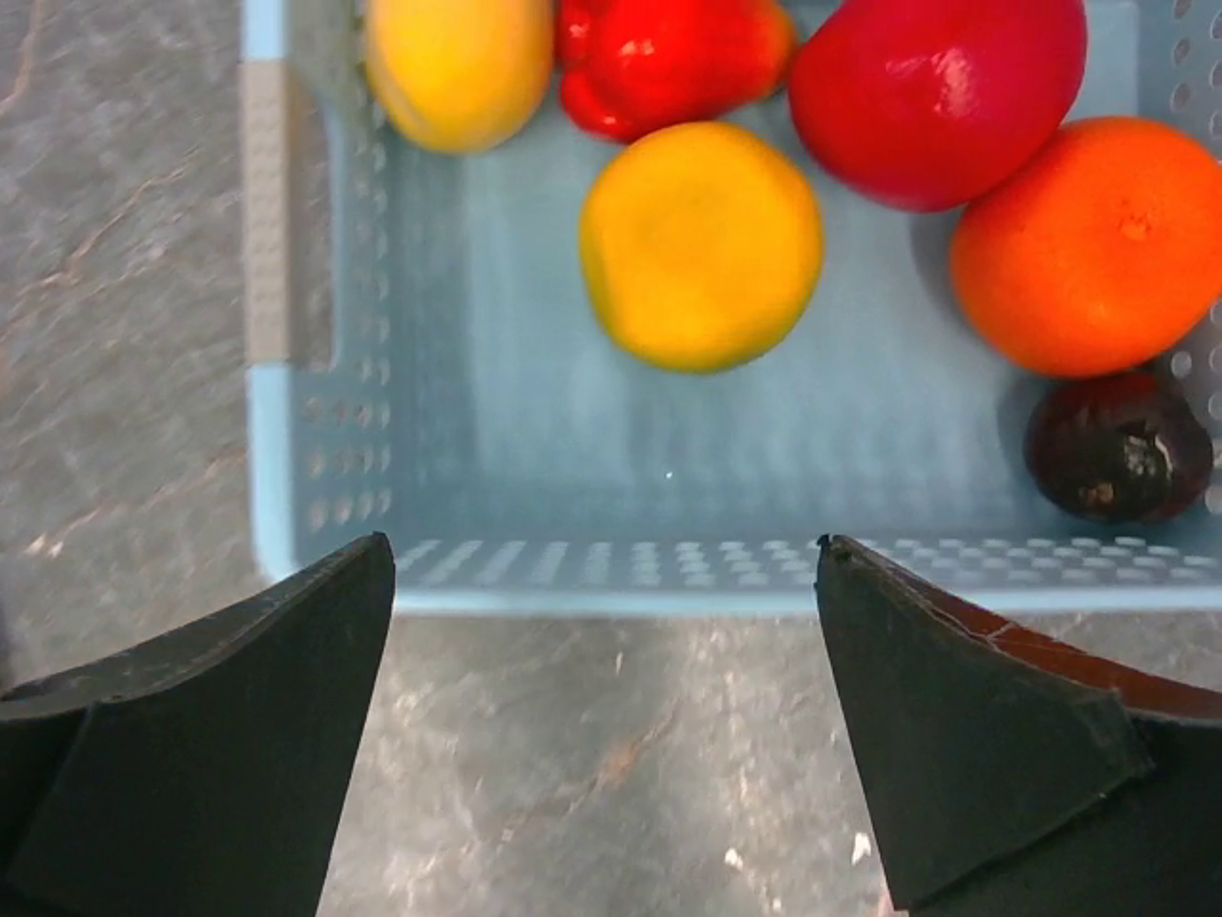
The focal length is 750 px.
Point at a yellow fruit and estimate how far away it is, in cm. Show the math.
Pixel: (701, 228)
Edge pixels: (672, 127), (732, 366)
Span in the image = sqrt((732 - 672)^2 + (366 - 127)^2) = 246 px
Actual span: about 7.2 cm
Depth = focal length * actual span / span in the image = 750 * 7.2 / 246 = 22.0 cm
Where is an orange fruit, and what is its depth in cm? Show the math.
Pixel: (1083, 262)
Edge pixels: (1027, 164), (1176, 340)
Span in the image = sqrt((1176 - 1027)^2 + (340 - 164)^2) = 231 px
Actual span: about 6.9 cm
Depth = focal length * actual span / span in the image = 750 * 6.9 / 231 = 22.4 cm
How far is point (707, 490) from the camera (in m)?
0.273
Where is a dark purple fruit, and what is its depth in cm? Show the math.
Pixel: (1117, 449)
Edge pixels: (1104, 376), (1131, 521)
Span in the image = sqrt((1131 - 1104)^2 + (521 - 376)^2) = 147 px
Actual span: about 4.6 cm
Depth = focal length * actual span / span in the image = 750 * 4.6 / 147 = 23.5 cm
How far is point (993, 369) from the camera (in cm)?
26.8
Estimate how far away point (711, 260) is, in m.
0.215
